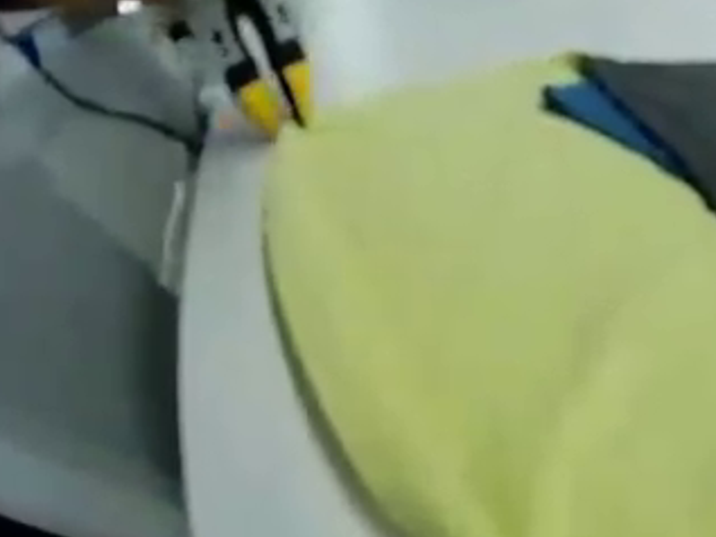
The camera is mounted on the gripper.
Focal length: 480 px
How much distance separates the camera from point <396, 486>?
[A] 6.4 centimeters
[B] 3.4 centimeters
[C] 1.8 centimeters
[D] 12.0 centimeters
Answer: D
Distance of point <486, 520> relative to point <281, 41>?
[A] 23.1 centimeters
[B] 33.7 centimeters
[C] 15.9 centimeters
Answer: B
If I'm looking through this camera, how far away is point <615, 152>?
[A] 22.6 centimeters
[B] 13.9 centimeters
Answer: A
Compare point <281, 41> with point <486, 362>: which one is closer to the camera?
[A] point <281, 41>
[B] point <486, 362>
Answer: B
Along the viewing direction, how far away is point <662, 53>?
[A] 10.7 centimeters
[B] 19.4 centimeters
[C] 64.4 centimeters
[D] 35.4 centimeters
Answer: D
